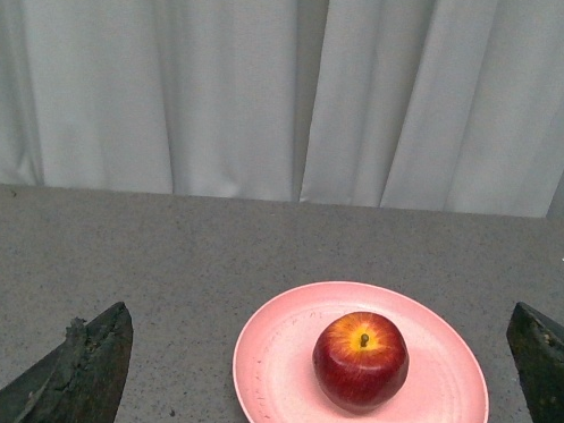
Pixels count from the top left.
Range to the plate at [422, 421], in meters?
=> ~0.386 m
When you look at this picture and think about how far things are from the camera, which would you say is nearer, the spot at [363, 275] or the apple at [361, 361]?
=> the apple at [361, 361]
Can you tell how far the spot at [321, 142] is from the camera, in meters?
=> ~0.655 m
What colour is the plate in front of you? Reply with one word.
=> Pink
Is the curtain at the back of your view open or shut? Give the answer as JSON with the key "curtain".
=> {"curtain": "shut"}
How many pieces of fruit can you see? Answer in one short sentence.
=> There is one piece of fruit.
